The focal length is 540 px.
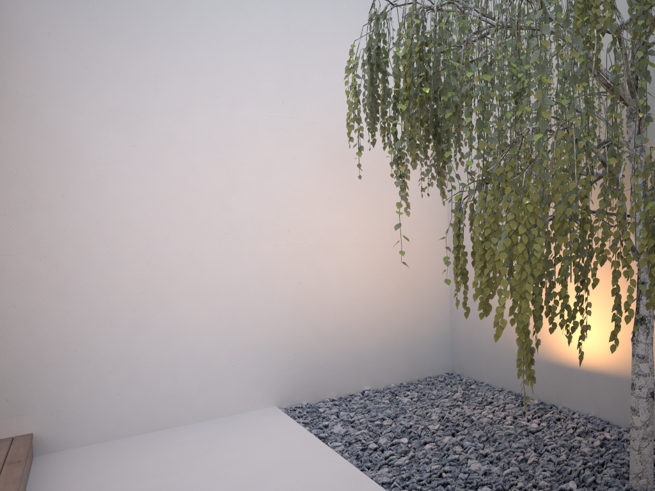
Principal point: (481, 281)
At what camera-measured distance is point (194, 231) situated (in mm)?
3409

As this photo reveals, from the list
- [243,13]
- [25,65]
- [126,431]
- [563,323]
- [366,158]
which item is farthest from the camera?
[366,158]

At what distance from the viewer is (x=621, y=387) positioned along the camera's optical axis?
3.17 meters

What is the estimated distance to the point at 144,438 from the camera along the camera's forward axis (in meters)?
3.21

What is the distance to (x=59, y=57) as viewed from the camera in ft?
9.76

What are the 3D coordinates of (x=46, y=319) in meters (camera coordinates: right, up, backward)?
(-2.40, -0.21, -2.99)

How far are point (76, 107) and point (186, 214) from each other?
794mm

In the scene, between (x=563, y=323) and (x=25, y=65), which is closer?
(x=563, y=323)

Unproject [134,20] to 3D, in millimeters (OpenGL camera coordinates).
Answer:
(-2058, 1543, -3169)

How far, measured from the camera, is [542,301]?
62.2 inches

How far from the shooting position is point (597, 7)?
152cm

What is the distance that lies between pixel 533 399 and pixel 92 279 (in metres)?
2.86

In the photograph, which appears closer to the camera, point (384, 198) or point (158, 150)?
point (158, 150)

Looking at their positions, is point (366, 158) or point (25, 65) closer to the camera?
point (25, 65)

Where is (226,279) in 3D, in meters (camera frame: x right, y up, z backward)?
(-1.66, 0.01, -3.53)

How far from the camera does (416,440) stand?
305cm

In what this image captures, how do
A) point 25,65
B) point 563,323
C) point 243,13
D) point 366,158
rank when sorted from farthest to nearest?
point 366,158
point 243,13
point 25,65
point 563,323

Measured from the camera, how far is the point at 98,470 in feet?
9.06

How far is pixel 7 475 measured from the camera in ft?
7.88

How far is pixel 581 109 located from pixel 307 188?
2863 mm

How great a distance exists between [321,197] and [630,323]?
2.34 metres

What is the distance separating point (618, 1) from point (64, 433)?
155 inches

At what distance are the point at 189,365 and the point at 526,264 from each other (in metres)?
2.94
